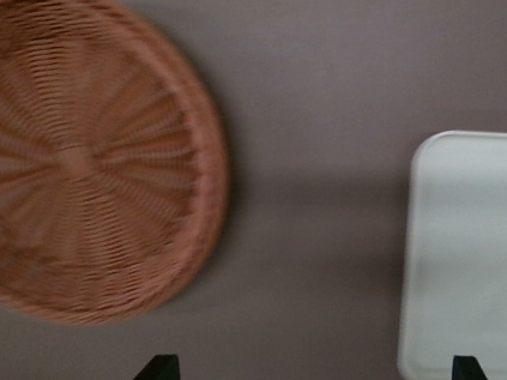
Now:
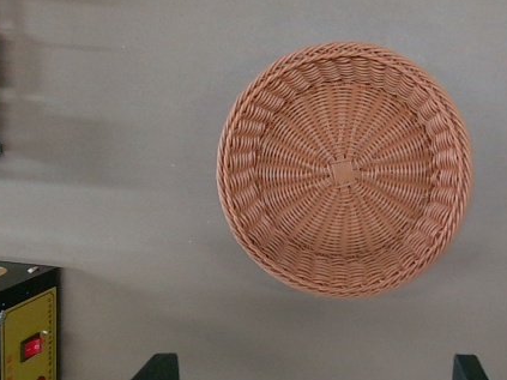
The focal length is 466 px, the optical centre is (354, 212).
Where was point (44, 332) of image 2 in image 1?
out of view
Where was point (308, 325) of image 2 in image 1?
[81, 350]
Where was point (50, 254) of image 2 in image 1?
out of view
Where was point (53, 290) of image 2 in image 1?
out of view
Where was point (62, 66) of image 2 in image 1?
out of view
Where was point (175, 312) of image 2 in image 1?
out of view
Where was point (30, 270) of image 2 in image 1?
out of view
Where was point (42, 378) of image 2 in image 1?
out of view
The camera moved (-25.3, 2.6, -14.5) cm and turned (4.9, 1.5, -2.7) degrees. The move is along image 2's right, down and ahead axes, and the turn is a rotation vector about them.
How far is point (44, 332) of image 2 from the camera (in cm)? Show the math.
Match in image 1: out of view, so can't triangulate
Depth by eye ≈ 58.5 cm
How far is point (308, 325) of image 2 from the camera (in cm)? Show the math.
Match in image 1: (81, 350)
Lens distortion: small
With the camera's turn undone = (81, 350) rotated by (-4.9, -1.5, 2.7) degrees = (49, 383)
Disparity in x = 49 - 308 = -259 px
Pixels from centre = 49 - 354 = -305 px
Depth = (focal length × move right - pixels from centre × move ahead) / disparity = (466 × (-25.3) - (-305) × (-14.5)) / (-259) = (-11789.8 - 4422.5) / (-259) = -16212.3 / (-259) = 62.6 cm
